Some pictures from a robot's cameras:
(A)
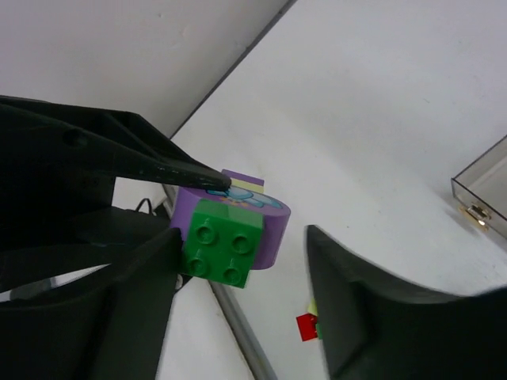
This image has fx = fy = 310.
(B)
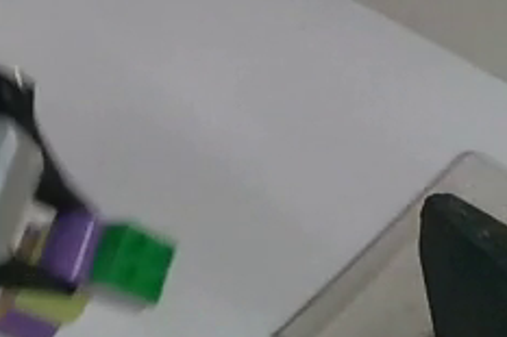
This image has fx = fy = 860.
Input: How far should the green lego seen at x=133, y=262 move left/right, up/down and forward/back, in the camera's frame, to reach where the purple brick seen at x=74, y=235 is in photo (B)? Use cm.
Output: 2.8 cm to the left, then 1.2 cm up, then 0.0 cm forward
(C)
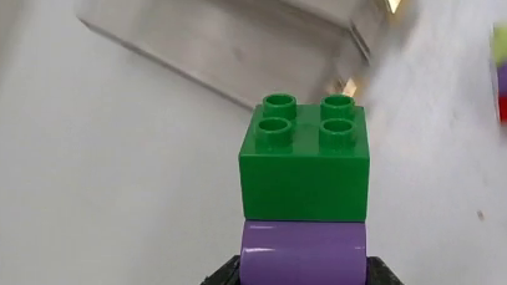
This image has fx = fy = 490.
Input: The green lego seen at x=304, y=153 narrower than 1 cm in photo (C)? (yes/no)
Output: no
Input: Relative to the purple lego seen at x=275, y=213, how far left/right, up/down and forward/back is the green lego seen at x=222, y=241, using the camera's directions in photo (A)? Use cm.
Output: 2.5 cm to the left, then 1.1 cm down, then 2.5 cm back
